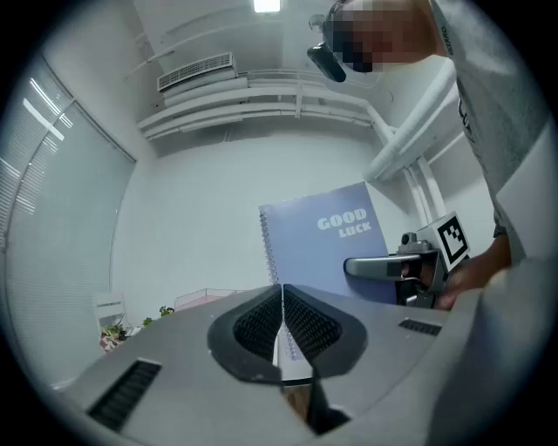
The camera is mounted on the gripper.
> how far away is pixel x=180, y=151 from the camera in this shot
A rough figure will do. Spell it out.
Sixty inches.
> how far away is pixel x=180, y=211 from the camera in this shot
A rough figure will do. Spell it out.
Forty-six inches.
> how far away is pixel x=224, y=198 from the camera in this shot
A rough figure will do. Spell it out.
Forty-nine inches.
